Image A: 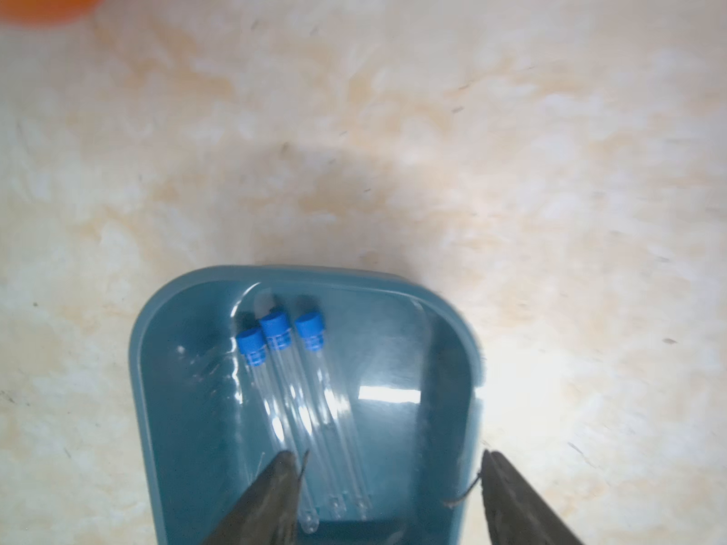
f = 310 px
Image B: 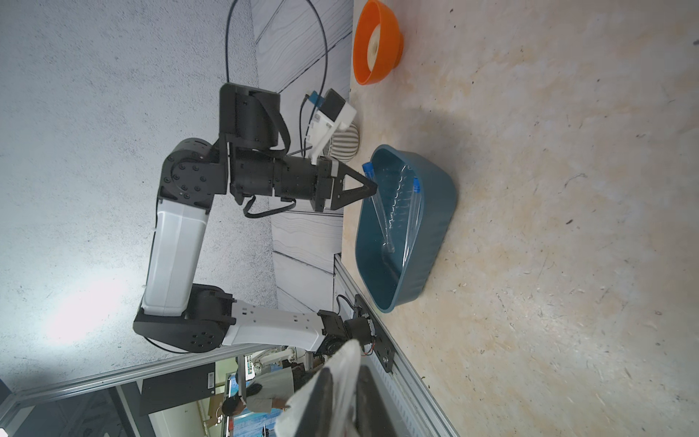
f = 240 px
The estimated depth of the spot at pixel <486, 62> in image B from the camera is 269 mm.
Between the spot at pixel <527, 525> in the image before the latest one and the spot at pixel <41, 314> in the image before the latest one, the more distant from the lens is the spot at pixel <41, 314> in the image before the latest one.
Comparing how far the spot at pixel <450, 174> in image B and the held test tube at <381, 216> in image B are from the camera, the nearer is the spot at pixel <450, 174> in image B.
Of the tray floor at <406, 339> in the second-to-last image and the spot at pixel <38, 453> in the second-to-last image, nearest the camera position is the tray floor at <406, 339> in the second-to-last image.
